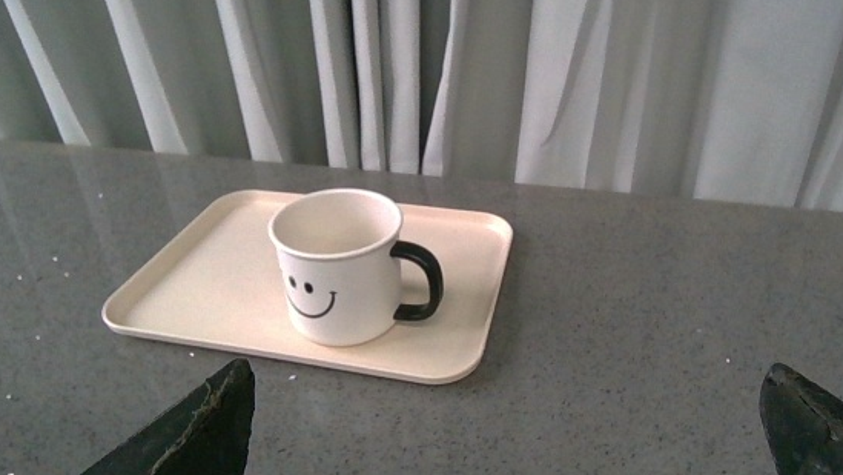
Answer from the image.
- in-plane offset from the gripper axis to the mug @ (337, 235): Left: 104mm and down: 167mm
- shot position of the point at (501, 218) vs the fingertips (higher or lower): Higher
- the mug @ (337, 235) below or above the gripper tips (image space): Above
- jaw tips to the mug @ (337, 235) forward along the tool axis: 344mm
